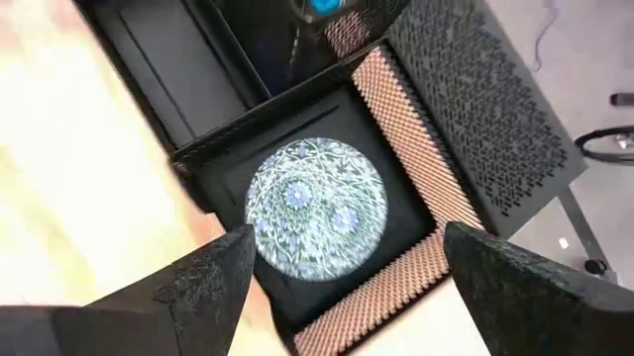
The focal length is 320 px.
Of point column 146, row 64 and point column 182, row 261, which lies nearer to the camera?
=> Point column 182, row 261
Say the depth of point column 535, row 286.
=> 67 millimetres
Estimate depth: point column 65, row 125.
=> 289 millimetres
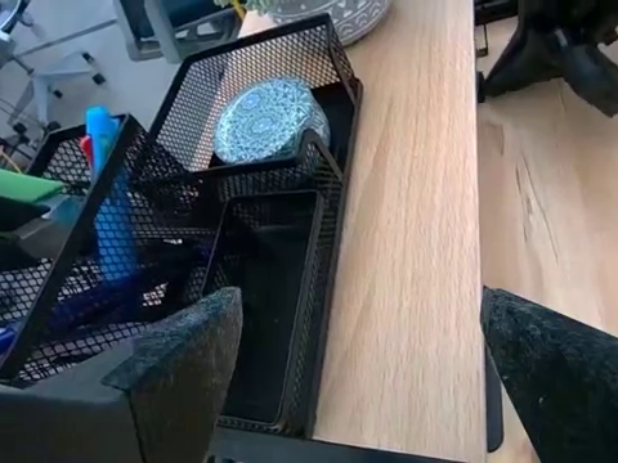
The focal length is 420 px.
Of the blue pen at column 112, row 219 and the disc at column 271, row 118, which lies nearer to the camera?
=> The blue pen
Say the depth of point column 274, row 301.
=> 201 millimetres
Estimate depth: the wooden riser at column 408, row 259.
=> 195 millimetres
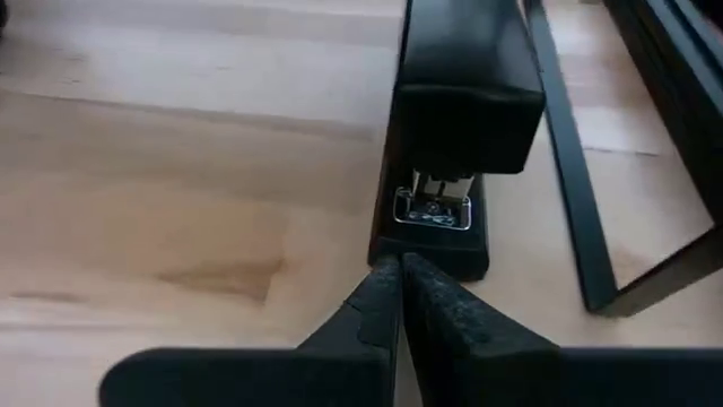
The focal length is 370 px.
Of the black stapler at column 458, row 126 and point column 255, row 329, which lies nearer to the camera?
=> The black stapler at column 458, row 126
Say the depth of point column 233, row 300.
=> 112 millimetres
Estimate depth: point column 515, row 208.
=> 133 millimetres
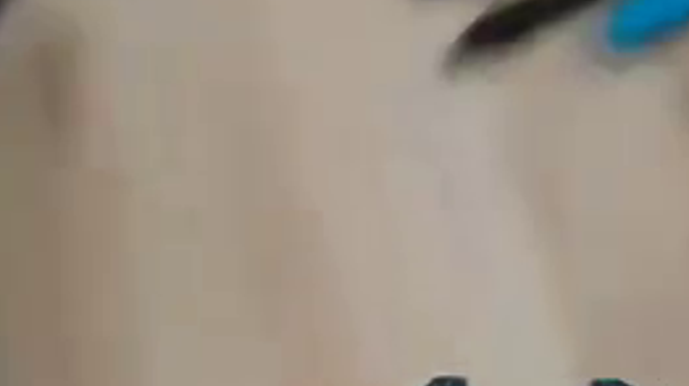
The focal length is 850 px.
Say the depth of point column 51, row 308.
=> 286 millimetres
Estimate depth: point column 553, row 179.
=> 248 millimetres
